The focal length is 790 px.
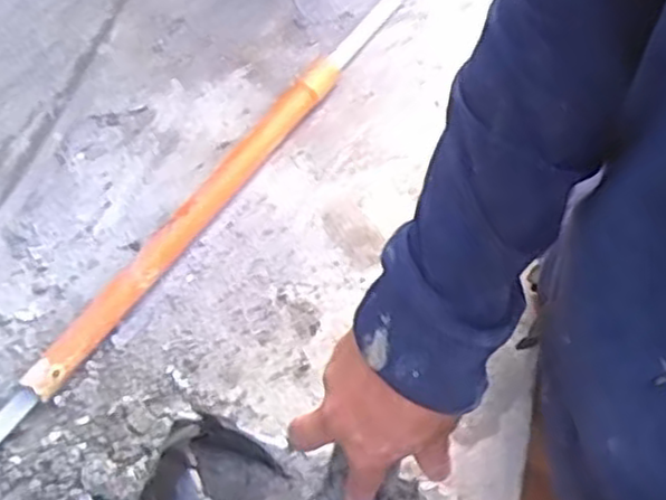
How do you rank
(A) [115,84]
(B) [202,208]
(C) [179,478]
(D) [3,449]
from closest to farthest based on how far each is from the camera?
1. (C) [179,478]
2. (D) [3,449]
3. (B) [202,208]
4. (A) [115,84]

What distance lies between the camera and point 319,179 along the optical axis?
68.6 centimetres

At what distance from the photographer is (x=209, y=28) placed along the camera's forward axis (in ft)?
2.586

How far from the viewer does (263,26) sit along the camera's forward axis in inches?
30.80

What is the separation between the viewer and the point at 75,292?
65.6cm

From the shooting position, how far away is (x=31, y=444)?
1.938ft

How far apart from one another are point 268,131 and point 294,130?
26mm

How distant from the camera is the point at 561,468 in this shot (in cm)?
51.4

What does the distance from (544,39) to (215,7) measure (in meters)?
0.527

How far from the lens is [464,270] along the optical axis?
0.378m

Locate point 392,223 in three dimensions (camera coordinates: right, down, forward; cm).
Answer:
(5.0, -2.2, 65.5)

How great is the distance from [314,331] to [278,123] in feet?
0.638

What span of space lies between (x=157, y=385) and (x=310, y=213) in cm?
18.3

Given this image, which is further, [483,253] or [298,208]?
[298,208]

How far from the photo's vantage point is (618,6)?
33.1 centimetres

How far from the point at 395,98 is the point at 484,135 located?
352 millimetres

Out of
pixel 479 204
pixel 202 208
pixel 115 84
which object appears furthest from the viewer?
pixel 115 84

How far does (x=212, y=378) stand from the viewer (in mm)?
603

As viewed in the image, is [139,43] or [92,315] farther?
[139,43]

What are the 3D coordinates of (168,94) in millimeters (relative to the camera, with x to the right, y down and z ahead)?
(-155, -147, 751)

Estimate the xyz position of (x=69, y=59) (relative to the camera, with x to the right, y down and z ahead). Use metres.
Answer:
(-0.239, -0.173, 0.726)
